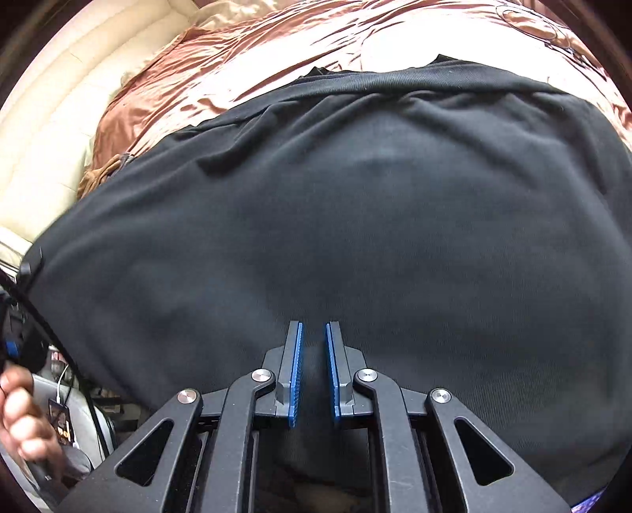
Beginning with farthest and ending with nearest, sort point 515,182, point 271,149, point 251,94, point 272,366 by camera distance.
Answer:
1. point 251,94
2. point 271,149
3. point 515,182
4. point 272,366

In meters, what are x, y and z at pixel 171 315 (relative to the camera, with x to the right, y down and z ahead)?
(-0.088, 0.029, 0.137)

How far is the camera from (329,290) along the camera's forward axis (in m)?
0.132

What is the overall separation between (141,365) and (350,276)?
0.475 ft

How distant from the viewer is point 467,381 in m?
0.093

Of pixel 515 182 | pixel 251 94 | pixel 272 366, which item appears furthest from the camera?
pixel 251 94

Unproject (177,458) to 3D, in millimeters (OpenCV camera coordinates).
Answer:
(-32, 46, 40)

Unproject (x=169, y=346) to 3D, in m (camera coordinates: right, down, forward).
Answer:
(-0.088, 0.048, 0.131)

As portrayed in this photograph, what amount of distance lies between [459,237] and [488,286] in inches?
1.26

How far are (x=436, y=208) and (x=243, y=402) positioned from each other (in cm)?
13.6

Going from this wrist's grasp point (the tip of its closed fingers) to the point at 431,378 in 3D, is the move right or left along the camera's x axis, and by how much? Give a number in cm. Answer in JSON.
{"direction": "right", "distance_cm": 5.5}

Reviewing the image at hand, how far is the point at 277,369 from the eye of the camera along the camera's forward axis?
0.277ft

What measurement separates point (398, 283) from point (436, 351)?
0.132ft

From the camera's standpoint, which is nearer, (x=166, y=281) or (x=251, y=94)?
(x=166, y=281)

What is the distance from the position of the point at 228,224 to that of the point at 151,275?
2.62 inches

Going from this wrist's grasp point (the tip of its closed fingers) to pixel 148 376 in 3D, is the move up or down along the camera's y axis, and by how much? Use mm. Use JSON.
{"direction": "down", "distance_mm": 32}

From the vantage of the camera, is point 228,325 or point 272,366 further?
point 228,325

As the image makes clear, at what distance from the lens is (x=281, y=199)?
0.517ft

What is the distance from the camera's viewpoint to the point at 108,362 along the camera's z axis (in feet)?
0.403

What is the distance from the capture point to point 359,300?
12.7 centimetres

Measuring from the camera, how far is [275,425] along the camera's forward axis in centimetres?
6.4

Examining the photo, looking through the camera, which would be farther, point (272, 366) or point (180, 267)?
point (180, 267)

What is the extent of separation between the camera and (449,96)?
0.160m

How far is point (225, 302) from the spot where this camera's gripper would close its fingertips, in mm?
54

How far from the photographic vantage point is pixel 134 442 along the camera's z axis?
0.041 m

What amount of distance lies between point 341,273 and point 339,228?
27mm

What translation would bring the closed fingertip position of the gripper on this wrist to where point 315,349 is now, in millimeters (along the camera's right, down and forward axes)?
(0, 4, -9)
